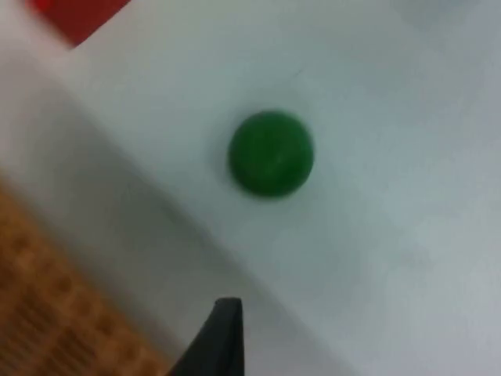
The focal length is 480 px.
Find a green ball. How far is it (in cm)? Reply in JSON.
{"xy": [272, 153], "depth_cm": 24.1}
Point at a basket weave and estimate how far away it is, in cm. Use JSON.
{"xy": [46, 314], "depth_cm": 24.9}
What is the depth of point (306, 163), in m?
0.24
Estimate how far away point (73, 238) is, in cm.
25.2
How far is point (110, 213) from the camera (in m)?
0.25
